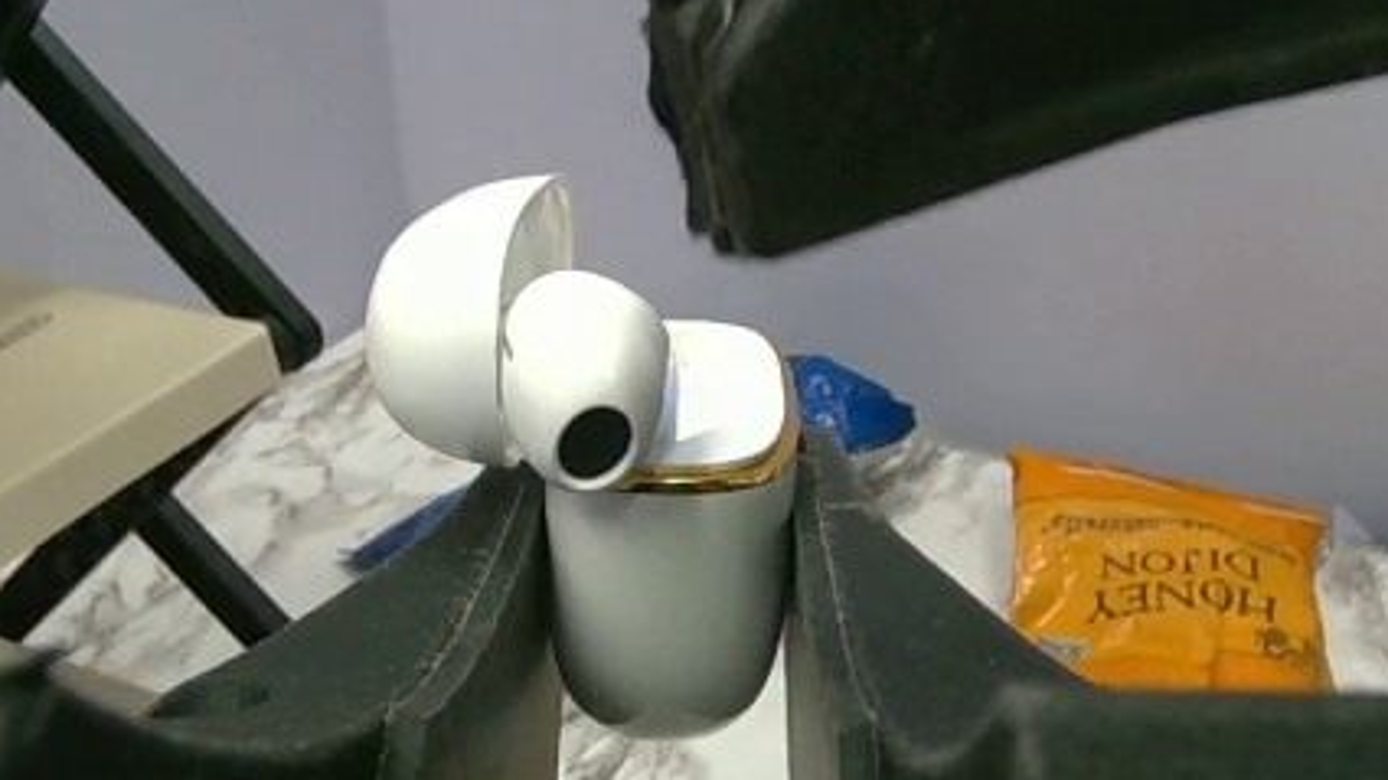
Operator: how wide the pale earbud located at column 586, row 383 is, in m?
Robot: 0.014 m
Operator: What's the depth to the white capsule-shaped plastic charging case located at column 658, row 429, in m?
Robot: 0.110 m
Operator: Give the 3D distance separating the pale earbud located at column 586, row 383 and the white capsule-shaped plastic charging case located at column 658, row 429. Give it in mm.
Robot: 13 mm
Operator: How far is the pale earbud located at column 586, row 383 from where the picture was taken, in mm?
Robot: 98 mm
